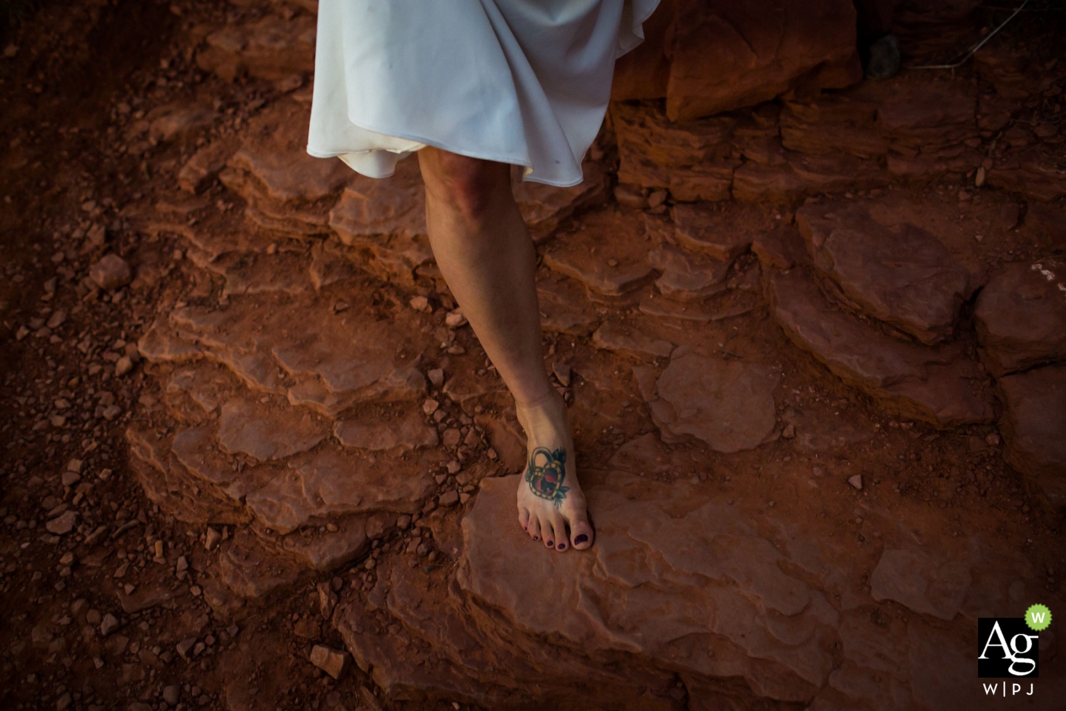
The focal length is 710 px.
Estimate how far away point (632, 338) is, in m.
2.119
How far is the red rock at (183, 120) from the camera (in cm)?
284.2
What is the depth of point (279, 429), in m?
2.123
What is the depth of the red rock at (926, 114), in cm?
212.1
